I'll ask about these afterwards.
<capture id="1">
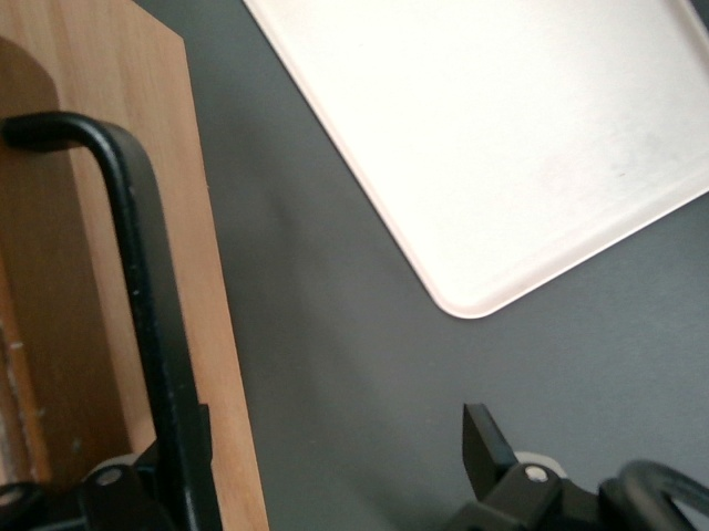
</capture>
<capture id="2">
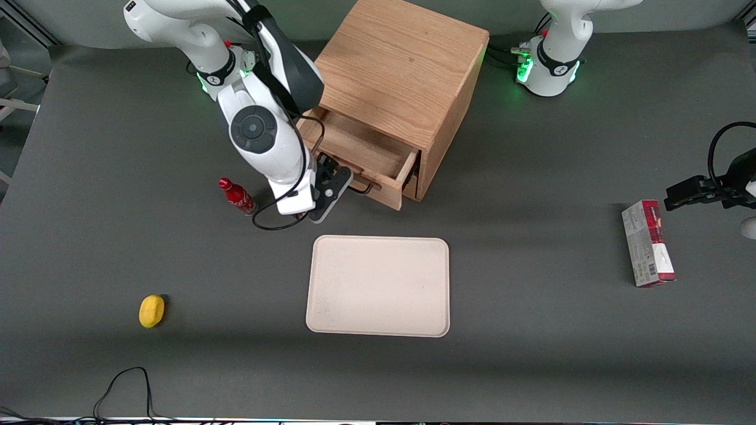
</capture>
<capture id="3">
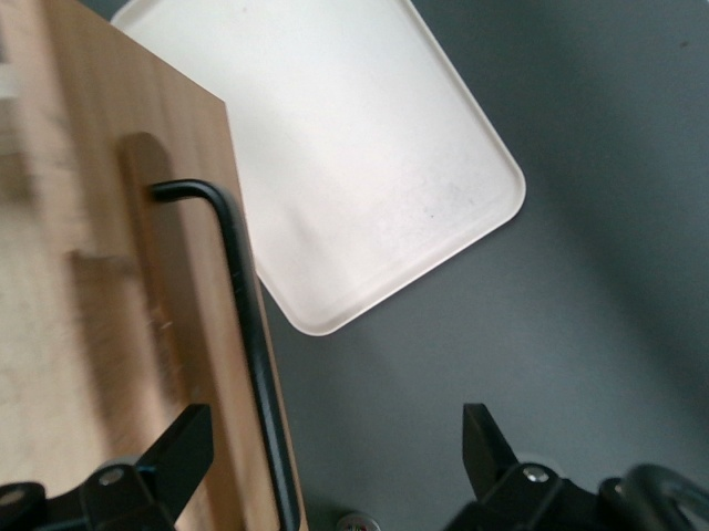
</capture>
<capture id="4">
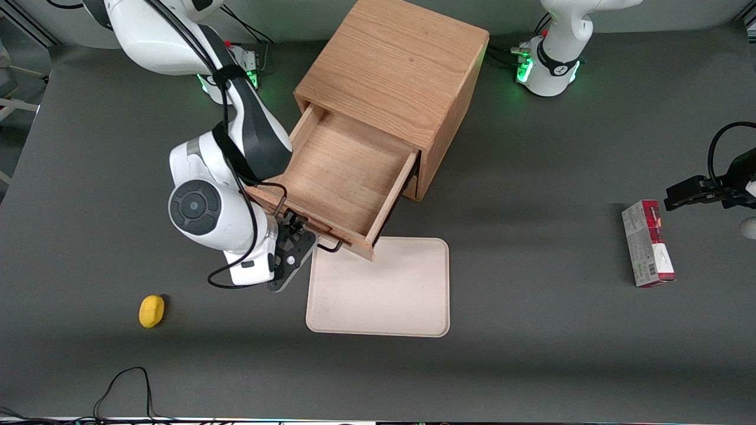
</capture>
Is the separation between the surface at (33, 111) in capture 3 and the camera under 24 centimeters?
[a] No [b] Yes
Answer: b
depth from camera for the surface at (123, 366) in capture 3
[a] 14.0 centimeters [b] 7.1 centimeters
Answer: a
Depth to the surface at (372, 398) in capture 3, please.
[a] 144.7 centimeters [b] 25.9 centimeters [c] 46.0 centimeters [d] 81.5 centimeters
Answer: c
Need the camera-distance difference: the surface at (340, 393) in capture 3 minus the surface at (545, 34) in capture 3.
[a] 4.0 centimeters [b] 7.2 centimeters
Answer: b
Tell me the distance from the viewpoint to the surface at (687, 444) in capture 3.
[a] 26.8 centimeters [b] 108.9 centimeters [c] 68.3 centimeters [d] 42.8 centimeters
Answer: d
